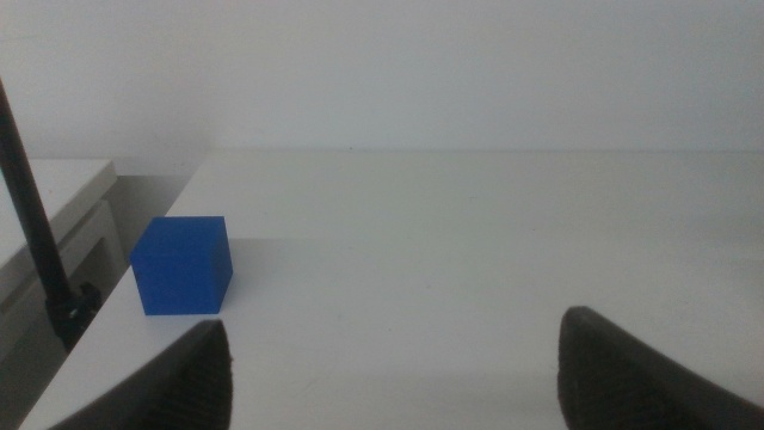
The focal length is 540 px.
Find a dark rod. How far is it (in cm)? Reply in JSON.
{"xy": [14, 163], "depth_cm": 41.5}
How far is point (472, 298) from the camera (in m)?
0.400
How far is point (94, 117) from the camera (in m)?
0.634
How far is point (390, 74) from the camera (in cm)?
59.7
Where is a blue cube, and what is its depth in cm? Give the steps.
Location: (182, 252)
Edges: (180, 218), (182, 313)
Size in pixels = √((182 − 180)² + (313 − 218)²) = 95 px
Physical size ≈ 6.9 cm
Depth = focal length × physical size / size in pixels = 540 × 6.9 / 95 = 39.2 cm
